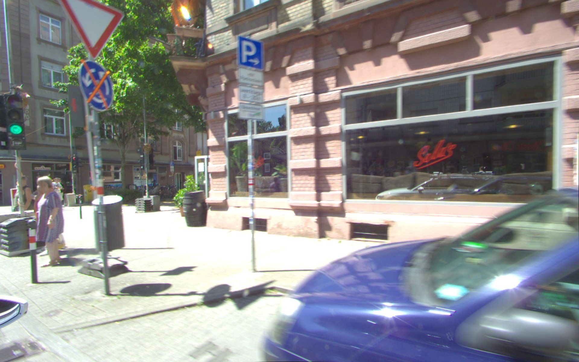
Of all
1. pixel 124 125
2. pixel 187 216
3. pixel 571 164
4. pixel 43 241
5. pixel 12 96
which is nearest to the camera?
pixel 571 164

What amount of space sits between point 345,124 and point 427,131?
16.8 ft

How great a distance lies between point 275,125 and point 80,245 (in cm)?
874

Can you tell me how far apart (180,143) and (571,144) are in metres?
34.3

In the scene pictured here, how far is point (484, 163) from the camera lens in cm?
855

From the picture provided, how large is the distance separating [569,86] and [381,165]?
699 centimetres

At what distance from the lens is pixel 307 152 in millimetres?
6777

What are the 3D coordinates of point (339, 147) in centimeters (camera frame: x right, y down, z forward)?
(111, -85, 665)

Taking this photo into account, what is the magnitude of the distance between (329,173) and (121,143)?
856 inches

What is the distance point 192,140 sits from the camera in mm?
34910

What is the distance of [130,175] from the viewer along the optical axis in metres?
28.6

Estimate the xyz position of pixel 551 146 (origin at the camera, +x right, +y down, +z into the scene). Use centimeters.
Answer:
(405, -59, 457)

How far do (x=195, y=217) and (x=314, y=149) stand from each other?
4181 mm

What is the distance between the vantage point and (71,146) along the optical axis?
80.8 ft

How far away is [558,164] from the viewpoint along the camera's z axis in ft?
14.8

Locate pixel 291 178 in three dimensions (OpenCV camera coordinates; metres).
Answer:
(0.04, -0.19, 6.94)

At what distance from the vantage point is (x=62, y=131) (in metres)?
24.6

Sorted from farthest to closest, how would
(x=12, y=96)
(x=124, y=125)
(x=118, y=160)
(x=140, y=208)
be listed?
1. (x=118, y=160)
2. (x=124, y=125)
3. (x=140, y=208)
4. (x=12, y=96)

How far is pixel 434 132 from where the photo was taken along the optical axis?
33.9 feet

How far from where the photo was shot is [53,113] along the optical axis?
24.1 meters

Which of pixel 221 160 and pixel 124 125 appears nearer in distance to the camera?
pixel 221 160

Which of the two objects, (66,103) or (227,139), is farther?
(227,139)

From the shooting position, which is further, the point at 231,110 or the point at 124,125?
the point at 124,125
